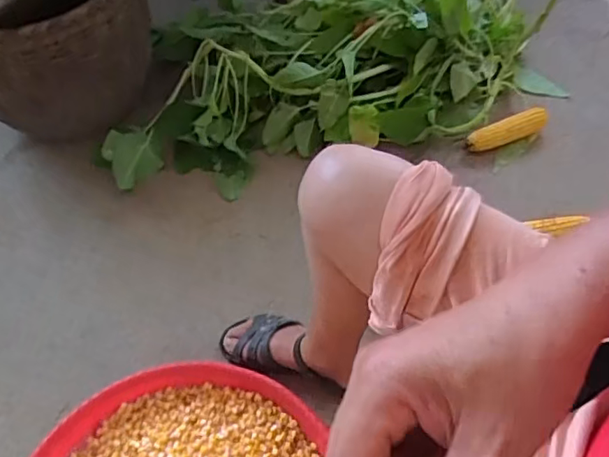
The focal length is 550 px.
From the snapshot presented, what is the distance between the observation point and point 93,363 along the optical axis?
906 mm

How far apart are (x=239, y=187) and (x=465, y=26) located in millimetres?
573

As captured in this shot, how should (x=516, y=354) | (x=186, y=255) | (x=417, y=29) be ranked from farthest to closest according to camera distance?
(x=417, y=29) → (x=186, y=255) → (x=516, y=354)

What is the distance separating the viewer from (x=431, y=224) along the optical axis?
441 mm

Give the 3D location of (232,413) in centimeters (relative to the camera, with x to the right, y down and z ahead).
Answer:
(-10.7, 27.6, 82.2)

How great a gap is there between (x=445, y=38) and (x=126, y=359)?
875mm

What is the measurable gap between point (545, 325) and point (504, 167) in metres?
0.983

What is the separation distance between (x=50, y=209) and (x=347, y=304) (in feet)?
2.317

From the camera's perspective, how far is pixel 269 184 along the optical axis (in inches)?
42.77

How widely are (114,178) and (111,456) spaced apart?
528mm

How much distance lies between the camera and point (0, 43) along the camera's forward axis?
35.46 inches

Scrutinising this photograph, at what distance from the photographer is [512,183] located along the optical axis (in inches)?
44.21

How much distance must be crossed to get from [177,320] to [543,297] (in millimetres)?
787

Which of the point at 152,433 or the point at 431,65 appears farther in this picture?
the point at 431,65

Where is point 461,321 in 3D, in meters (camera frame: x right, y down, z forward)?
(0.064, 0.038, 0.221)

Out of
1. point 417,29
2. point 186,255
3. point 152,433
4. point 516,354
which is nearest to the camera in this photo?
point 516,354

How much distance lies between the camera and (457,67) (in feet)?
3.869

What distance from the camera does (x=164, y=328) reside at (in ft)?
3.035

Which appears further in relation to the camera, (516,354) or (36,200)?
(36,200)

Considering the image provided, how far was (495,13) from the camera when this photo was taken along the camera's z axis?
1292mm

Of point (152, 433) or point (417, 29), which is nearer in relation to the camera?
point (152, 433)

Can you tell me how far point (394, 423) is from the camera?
0.205 meters

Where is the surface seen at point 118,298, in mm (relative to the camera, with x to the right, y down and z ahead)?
(-324, 121, 955)
